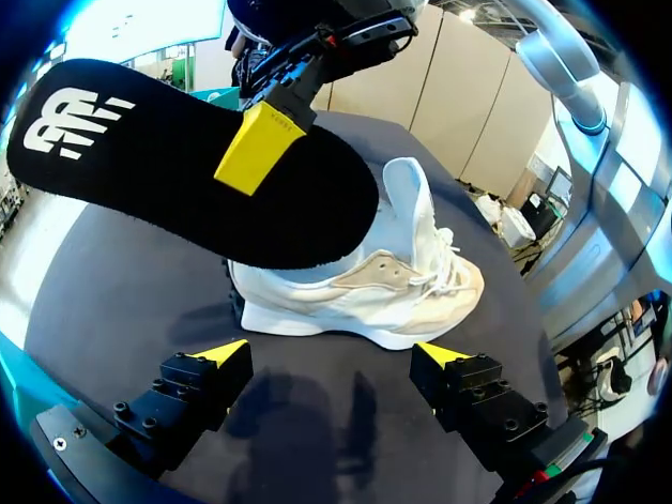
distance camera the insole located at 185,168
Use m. Depth: 0.076m.
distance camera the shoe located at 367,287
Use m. Depth: 0.175m.
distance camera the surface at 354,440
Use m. Depth: 0.152m.
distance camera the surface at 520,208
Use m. Depth: 2.068m.
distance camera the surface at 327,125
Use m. Depth: 0.681m.
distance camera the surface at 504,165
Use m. Depth: 2.053m.
